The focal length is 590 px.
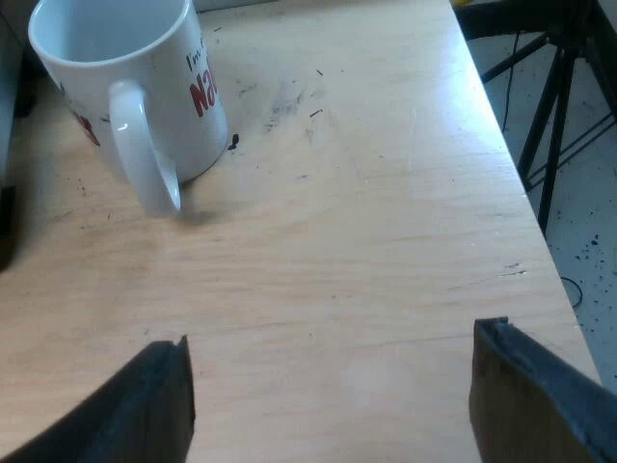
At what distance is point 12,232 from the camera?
1.136ft

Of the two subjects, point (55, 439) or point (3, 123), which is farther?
point (3, 123)

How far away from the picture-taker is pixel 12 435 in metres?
0.281

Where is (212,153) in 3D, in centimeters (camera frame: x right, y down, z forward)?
(-6.3, -5.3, 35.6)

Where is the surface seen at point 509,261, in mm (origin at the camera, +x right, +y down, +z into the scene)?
(101, 10, 312)

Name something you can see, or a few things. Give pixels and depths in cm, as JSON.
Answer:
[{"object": "white mug", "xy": [135, 92], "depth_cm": 28.3}]

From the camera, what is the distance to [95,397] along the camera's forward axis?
0.089m

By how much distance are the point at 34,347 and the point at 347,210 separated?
0.181m

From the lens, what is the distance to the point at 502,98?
4.607 ft

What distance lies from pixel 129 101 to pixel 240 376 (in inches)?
5.57

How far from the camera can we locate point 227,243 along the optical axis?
0.331 meters

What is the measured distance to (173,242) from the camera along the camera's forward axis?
0.335 metres

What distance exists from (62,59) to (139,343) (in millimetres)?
143

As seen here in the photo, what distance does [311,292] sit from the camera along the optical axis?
31.1 cm

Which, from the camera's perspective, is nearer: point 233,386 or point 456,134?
point 233,386

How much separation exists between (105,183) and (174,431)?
0.285 m

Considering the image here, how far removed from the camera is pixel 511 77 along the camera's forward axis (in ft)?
4.660

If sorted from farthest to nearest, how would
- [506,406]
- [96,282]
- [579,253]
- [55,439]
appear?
[579,253], [96,282], [506,406], [55,439]
